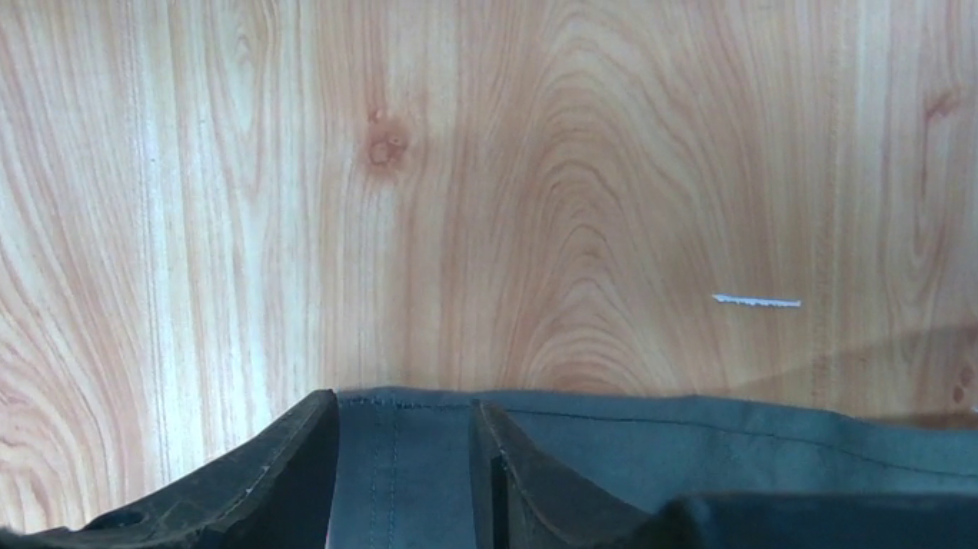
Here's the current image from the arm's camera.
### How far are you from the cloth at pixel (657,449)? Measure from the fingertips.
7.1 centimeters

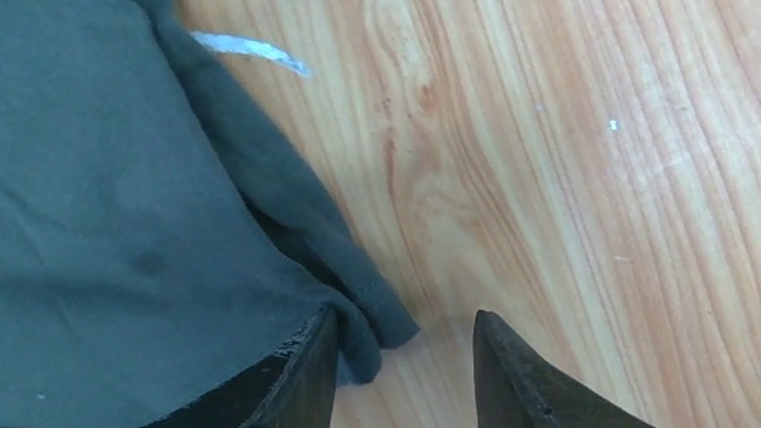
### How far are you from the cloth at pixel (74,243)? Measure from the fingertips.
8.7 centimeters

